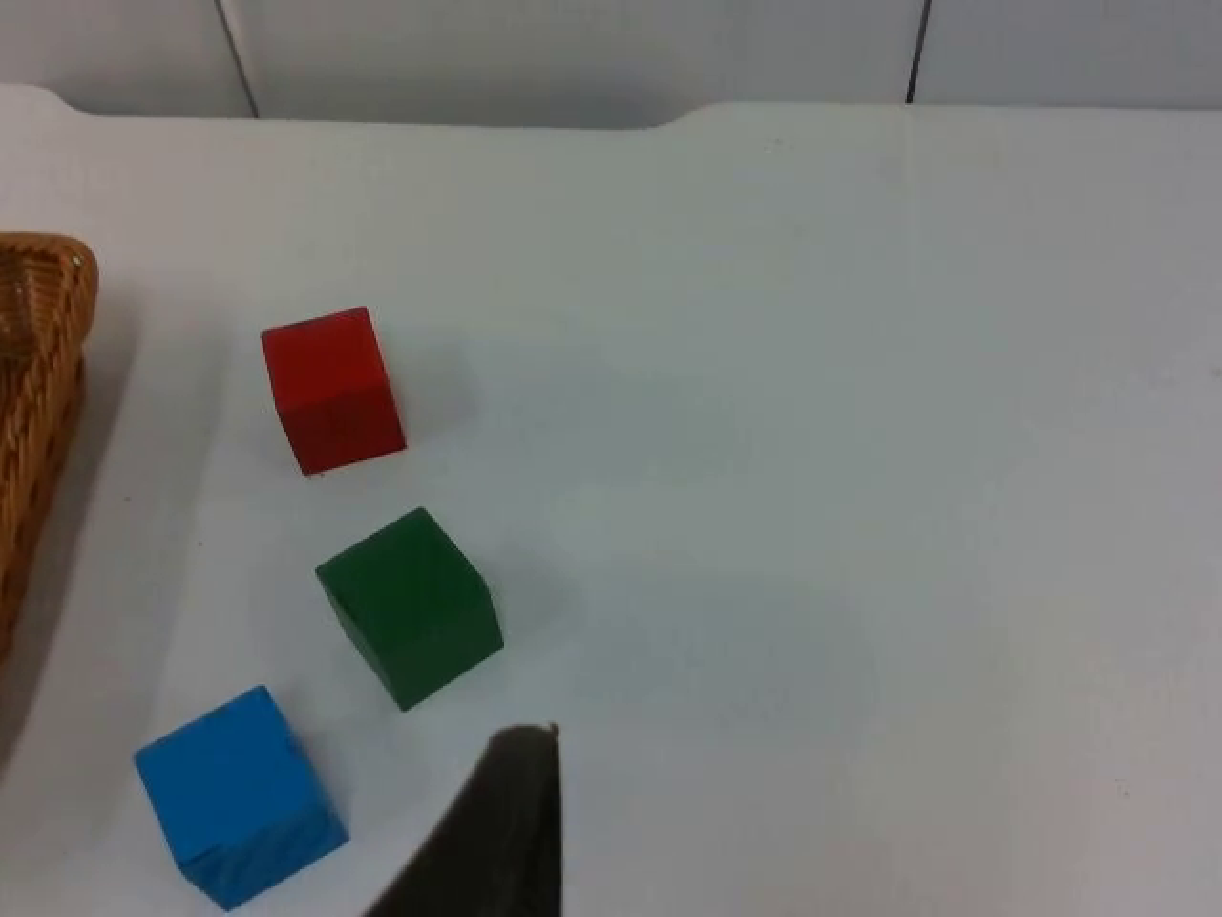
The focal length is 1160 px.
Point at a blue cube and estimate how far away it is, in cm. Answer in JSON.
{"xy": [239, 801], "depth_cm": 39.5}
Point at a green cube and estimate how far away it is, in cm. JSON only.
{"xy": [409, 600], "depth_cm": 43.6}
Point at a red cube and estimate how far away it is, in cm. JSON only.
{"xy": [333, 392], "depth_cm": 50.1}
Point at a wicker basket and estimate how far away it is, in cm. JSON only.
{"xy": [48, 272], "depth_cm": 54.5}
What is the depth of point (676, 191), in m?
0.64
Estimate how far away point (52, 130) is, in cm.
70.0
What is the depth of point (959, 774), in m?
0.44
